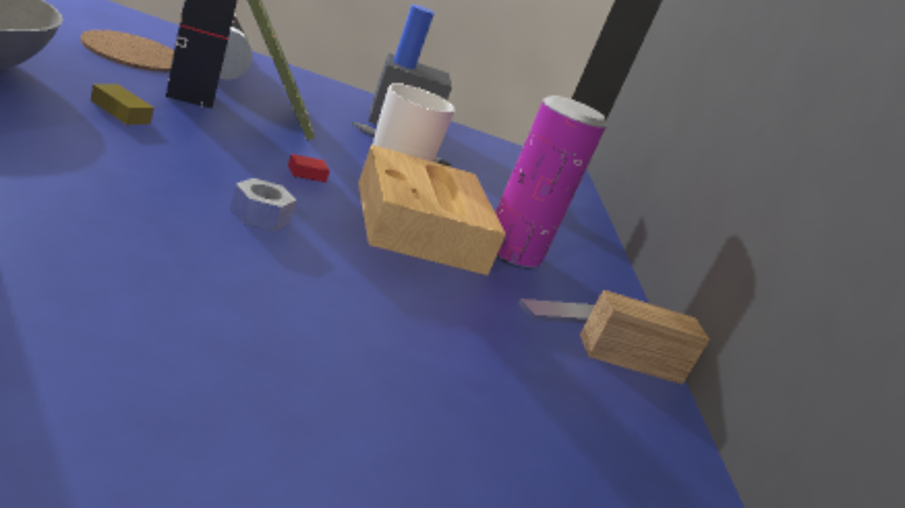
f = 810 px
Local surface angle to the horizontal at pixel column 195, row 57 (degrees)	90
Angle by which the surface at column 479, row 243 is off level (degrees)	90
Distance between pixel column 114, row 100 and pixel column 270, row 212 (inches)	7.7
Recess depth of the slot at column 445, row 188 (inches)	0.5
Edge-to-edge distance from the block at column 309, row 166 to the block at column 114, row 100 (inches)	4.7
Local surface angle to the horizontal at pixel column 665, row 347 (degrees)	90
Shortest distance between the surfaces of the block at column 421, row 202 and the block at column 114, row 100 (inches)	7.2
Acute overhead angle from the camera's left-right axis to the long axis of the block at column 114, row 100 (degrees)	33
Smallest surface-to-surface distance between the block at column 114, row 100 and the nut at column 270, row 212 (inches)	5.4
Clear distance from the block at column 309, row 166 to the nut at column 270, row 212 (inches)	3.0
